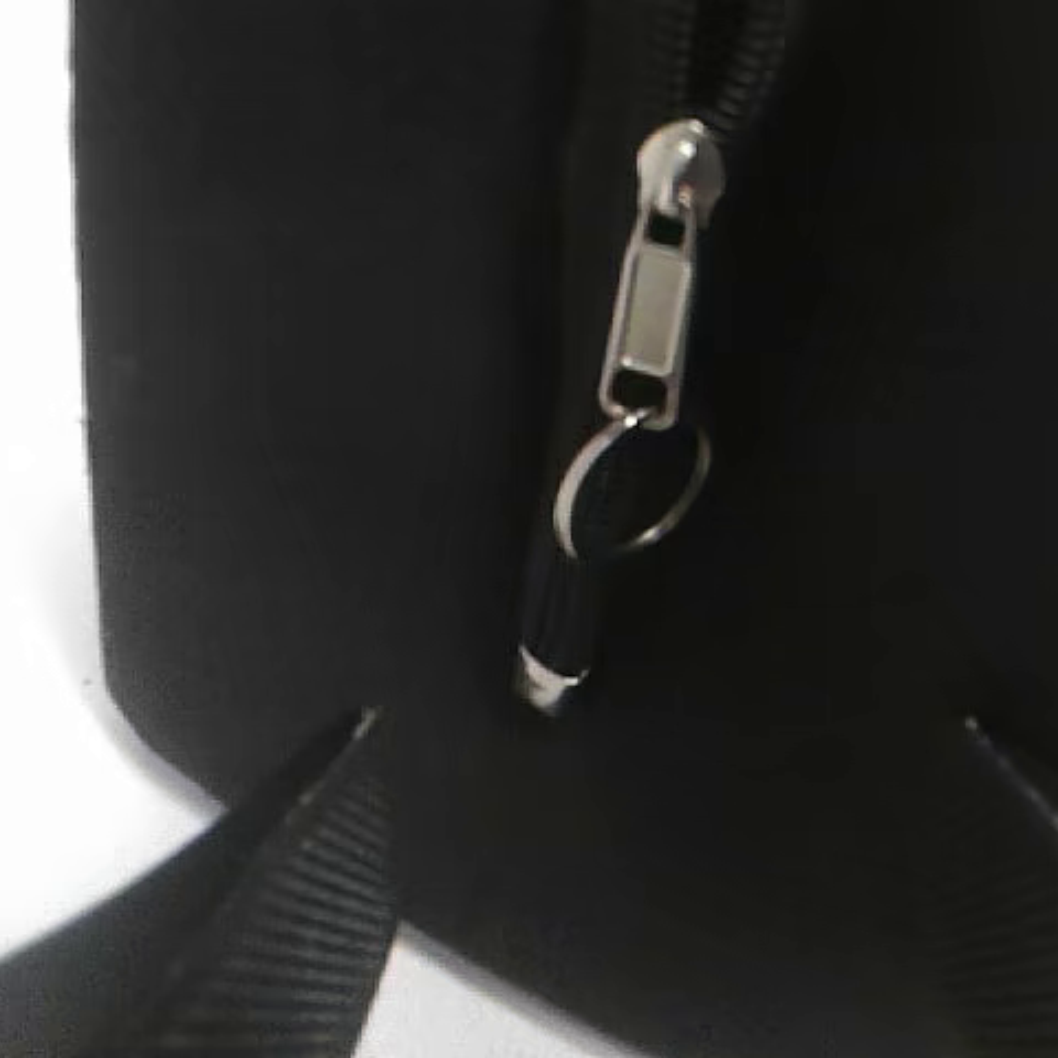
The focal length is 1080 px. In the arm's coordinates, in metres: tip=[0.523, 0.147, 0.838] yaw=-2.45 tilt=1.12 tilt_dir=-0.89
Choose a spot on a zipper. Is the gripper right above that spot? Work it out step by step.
Zipper: pixel (657, 307)
Spot straight below the gripper: (650, 965)
Error right in the image ≈ -0.001 m
Error up in the image ≈ 0.036 m
Image right, in the arm's axes = (cos(yaw), sin(yaw)) = (cos(-2.45), sin(-2.45)) = (-0.770, -0.638)
Image up, in the arm's axes = (-sin(yaw), cos(yaw)) = (0.638, -0.770)
Move = error right × image right + error up × image up = -0.001 × (-0.770, -0.638) + 0.036 × (0.638, -0.770) = (0.024, -0.027) m
Target = tip + move = (0.523, 0.147) + (0.024, -0.027) = (0.547, 0.120) m
Length of the move = √(0.024² + (-0.027)²) = 0.036 m
Lined up (within 0.02 m)? 0.036 ≥ 0.02, so no
